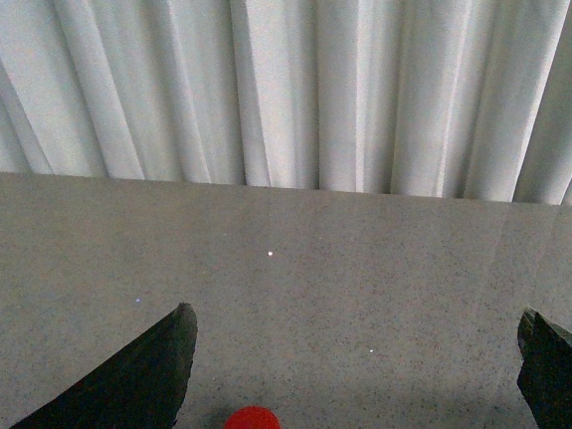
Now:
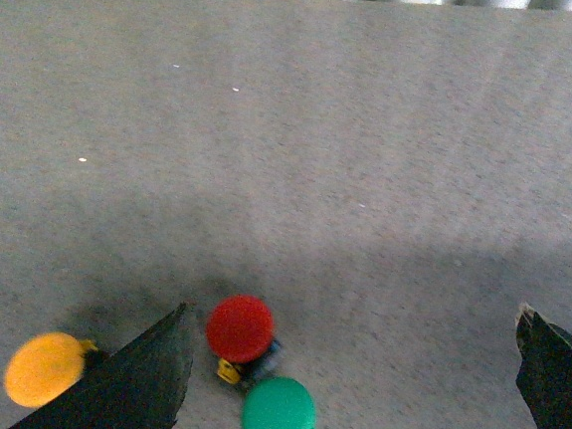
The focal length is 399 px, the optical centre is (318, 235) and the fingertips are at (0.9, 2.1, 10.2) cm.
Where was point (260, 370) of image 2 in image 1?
out of view
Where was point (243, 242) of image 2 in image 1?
[261, 376]
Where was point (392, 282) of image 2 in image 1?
[398, 422]
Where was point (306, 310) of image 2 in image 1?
out of view
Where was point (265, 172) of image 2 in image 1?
[287, 318]
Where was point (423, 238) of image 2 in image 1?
[428, 382]
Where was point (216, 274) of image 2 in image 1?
[233, 403]
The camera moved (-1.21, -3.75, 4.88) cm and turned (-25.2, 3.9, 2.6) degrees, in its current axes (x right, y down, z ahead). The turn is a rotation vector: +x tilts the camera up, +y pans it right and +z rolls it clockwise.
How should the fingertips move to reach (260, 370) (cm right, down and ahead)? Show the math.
Same point in image 1: out of view, so can't triangulate
Depth by eye ≈ 22.3 cm
Right of the camera = (x - centre x) * depth / focal length = (260 - 318) * 22.3 / 399 = -3.2 cm
Down from the camera = (y - centre y) * depth / focal length = (370 - 235) * 22.3 / 399 = 7.5 cm
From the fingertips = (right, down, depth) - fingertips = (-3.2, 7.5, 22.3) - (0.9, 2.1, 10.2) = (-4.1, 5.4, 12.1) cm
Would the fingertips close on that exact spot? no
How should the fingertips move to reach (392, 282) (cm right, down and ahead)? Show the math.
Same point in image 1: (398, 422)
Lens distortion: small
With the camera's turn undone = (398, 422) rotated by (25.2, -3.9, -2.6) degrees = (367, 231)
Shift in y = 231 - 282 = -51 px
Pixels from centre = 231 - 235 = -4 px
Depth = (focal length * move down - pixels from centre * move ahead) / shift = (399 * (-3.75) - (-4) * 4.88) / (-51) = (-1496.25 - (-19.52)) / (-51) = -1476.73 / (-51) = 29.0 cm
Right of the camera = (x - centre x) * depth / focal length = (392 - 318) * 29.0 / 399 = 5.4 cm
Down from the camera = (y - centre y) * depth / focal length = (282 - 235) * 29.0 / 399 = 3.4 cm
From the fingertips = (right, down, depth) - fingertips = (5.4, 3.4, 29.0) - (0.9, 2.1, 10.2) = (4.5, 1.3, 18.8) cm
Would the fingertips close on that exact spot? no
